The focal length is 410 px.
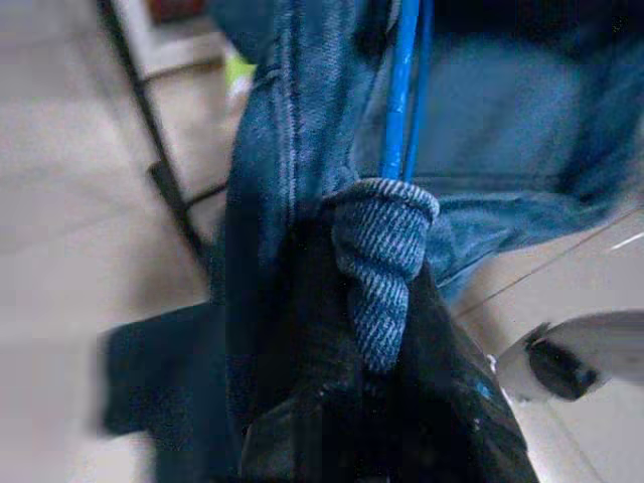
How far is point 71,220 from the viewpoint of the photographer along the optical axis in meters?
0.897

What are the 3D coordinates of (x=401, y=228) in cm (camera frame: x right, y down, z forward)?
(1.2, -0.2, 6.2)

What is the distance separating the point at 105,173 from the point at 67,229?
155 millimetres

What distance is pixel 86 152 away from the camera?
960 millimetres

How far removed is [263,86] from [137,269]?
88.3 cm

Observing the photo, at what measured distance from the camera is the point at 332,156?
9.3 cm

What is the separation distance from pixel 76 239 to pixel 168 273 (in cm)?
21.7

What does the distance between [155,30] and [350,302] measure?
102.3cm

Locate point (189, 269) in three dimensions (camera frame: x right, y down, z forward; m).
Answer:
(-0.293, 0.061, 0.888)

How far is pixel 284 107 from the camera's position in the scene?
8.7 cm

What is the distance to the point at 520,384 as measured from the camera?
0.623 m

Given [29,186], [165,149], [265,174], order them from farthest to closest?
[29,186]
[165,149]
[265,174]

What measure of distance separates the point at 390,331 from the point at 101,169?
105.4cm

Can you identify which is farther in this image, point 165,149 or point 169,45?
point 169,45

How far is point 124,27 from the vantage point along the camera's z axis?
1.424ft

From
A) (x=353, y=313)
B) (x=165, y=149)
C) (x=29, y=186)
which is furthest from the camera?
(x=29, y=186)

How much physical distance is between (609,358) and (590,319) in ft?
0.197

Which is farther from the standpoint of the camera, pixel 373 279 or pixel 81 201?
pixel 81 201

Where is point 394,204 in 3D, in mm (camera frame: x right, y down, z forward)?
(11, -6, 63)

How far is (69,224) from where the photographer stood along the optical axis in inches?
35.18

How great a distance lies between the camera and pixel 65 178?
0.931 meters

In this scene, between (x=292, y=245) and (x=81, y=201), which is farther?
(x=81, y=201)

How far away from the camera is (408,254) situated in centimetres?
6.2
